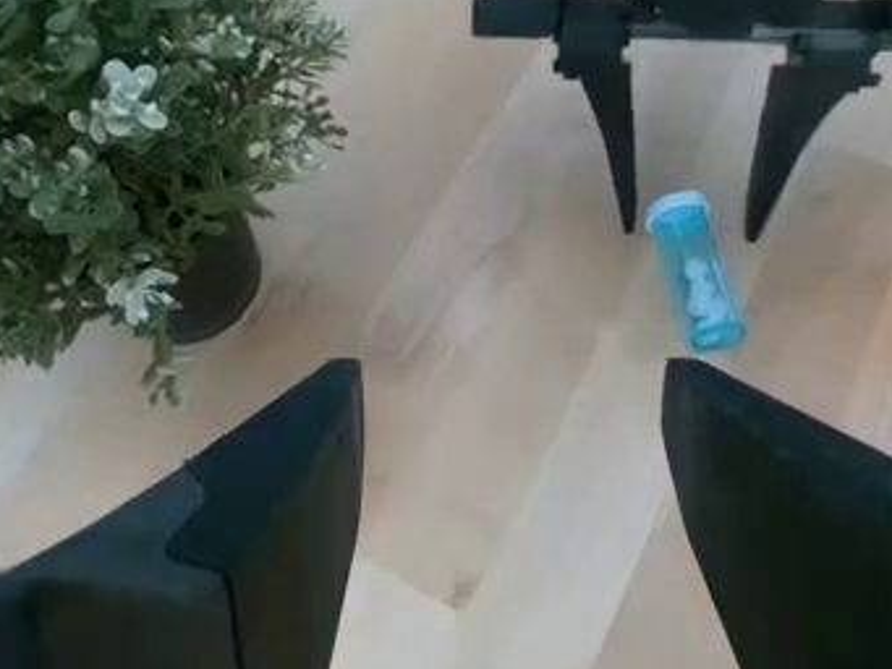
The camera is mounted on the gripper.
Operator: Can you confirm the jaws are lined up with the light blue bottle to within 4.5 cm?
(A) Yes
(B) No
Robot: (B) No
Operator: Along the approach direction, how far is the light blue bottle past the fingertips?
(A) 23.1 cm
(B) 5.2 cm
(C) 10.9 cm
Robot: (A) 23.1 cm
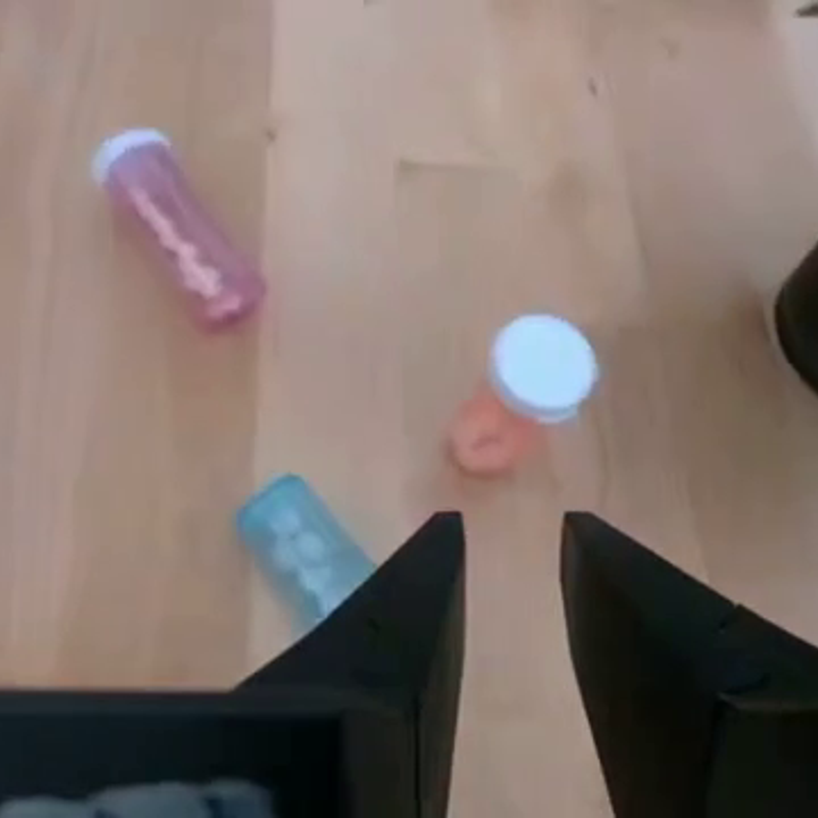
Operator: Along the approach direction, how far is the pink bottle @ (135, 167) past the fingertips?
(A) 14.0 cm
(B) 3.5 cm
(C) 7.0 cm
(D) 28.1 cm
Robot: (A) 14.0 cm
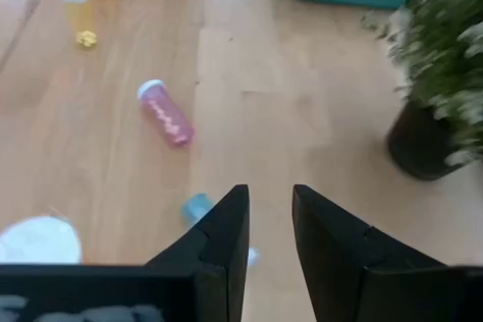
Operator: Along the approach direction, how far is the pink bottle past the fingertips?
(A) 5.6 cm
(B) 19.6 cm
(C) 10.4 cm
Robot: (B) 19.6 cm
